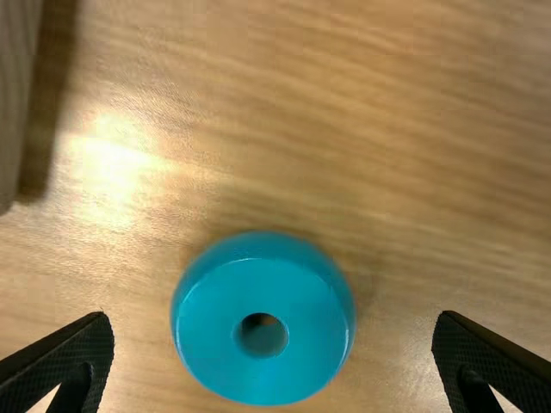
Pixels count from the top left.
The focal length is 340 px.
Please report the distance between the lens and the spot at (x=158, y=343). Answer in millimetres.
133 millimetres
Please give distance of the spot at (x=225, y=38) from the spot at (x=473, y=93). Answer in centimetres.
8.0 centimetres
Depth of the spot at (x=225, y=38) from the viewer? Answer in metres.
0.103 metres
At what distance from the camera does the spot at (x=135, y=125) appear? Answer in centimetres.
11.1 centimetres
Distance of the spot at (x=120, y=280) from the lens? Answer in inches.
5.0 inches
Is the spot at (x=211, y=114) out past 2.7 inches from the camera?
yes
